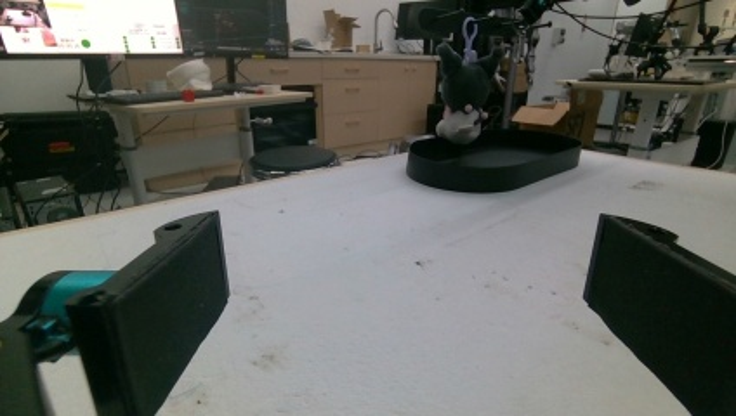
(1) how much deeper in the frame is point (x=273, y=309) than point (x=502, y=352)
Answer in centimetres. Digits only.
Solution: 3.2
(2) Farther one, point (x=115, y=153) or point (x=75, y=224)?
Solution: point (x=115, y=153)
(3) Can you tell how far point (x=511, y=252) is from the camera? Answer in centimetres. Digits only.
Solution: 29.0
(4) By what amount is point (x=408, y=111) deeper than point (x=292, y=162)? Answer in centimetres. Digits only.
Solution: 204.0
(5) If you stretched a string from point (x=75, y=224) straight to point (x=511, y=252), how long would it be? Answer in centimetres. Digits only.
Solution: 37.4
(6) Measure the straight-line distance from point (x=273, y=309) to point (x=408, y=111). Answer in centimetres. Digits only.
Solution: 327.4
